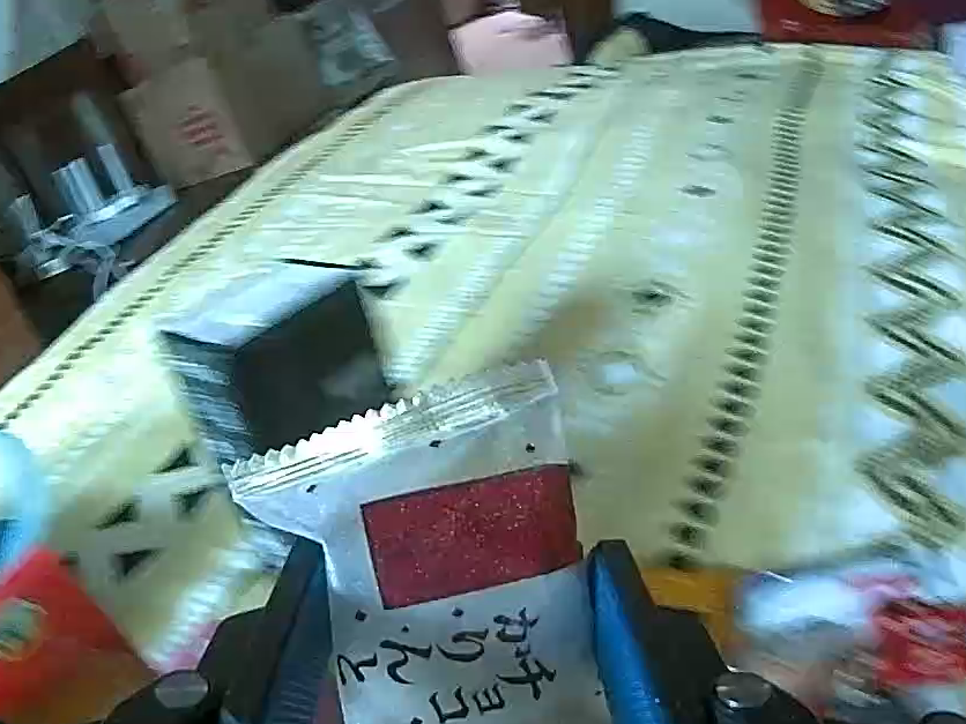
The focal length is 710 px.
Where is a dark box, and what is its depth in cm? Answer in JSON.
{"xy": [281, 368], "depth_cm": 33.7}
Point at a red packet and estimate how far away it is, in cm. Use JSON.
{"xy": [27, 634], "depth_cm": 23.0}
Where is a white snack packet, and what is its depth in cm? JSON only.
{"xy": [453, 590], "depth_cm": 11.4}
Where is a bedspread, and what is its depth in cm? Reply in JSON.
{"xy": [812, 299], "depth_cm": 51.4}
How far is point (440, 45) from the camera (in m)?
2.71
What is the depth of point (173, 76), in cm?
156.7
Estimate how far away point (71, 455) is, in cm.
61.4
